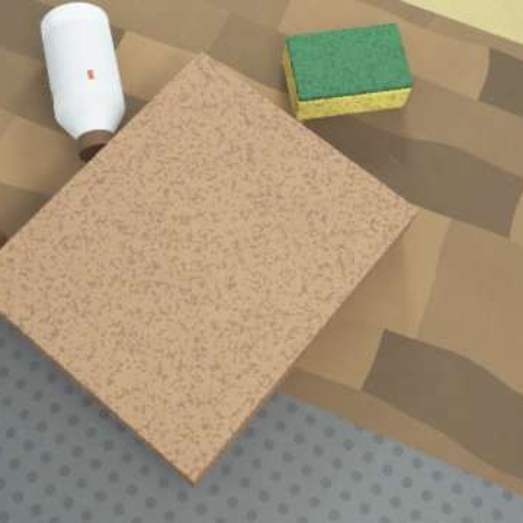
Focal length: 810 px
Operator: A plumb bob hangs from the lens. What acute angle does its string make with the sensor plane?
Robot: Around 69 deg.
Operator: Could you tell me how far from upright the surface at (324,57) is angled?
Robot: Around 90 deg.
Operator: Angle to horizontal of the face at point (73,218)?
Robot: Around 0 deg.
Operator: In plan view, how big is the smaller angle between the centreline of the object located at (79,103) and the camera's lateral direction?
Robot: Around 77 deg.
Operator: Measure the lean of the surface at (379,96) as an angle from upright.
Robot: Around 1 deg.
